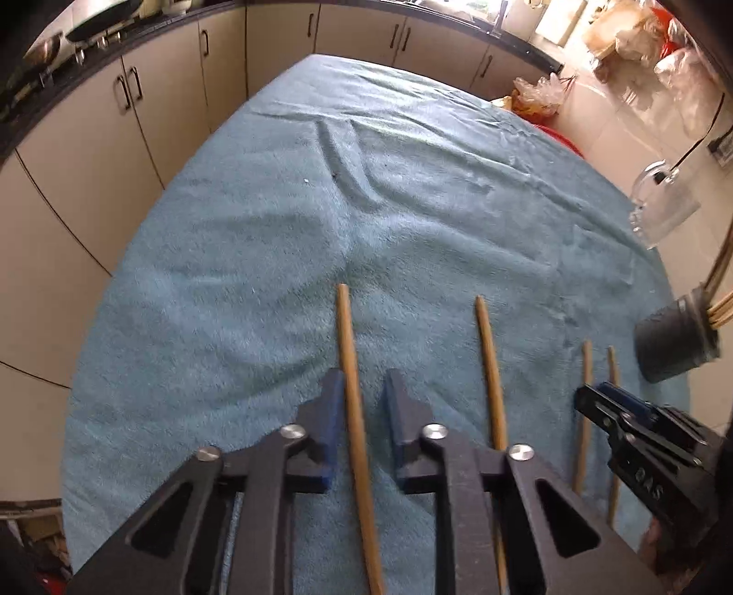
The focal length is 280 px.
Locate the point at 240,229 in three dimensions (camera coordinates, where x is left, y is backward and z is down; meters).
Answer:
(0.073, -0.150, -0.044)

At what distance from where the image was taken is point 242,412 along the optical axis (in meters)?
0.112

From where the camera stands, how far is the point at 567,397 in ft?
0.488

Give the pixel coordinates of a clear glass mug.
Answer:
[664,202]

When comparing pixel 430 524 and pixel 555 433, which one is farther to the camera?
pixel 555 433

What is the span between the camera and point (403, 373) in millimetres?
135

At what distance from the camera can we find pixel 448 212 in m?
0.188

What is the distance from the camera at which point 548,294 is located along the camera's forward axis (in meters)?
0.179

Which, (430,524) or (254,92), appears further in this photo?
(254,92)

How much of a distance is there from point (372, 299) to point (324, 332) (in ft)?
0.104

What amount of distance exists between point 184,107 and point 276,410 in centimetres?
117.6

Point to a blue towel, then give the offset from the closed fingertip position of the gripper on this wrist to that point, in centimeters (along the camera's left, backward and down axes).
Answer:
(257,275), offset (5.6, -1.0, -5.0)

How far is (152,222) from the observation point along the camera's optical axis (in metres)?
0.139

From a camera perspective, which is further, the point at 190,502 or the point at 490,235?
the point at 490,235

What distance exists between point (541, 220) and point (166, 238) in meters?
0.298

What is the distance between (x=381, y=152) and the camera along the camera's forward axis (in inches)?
7.98

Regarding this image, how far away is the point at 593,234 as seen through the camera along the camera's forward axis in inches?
9.35

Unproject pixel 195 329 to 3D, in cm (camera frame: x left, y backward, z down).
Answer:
(8.3, -12.2, 1.2)

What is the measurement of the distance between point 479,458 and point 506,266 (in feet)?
0.483
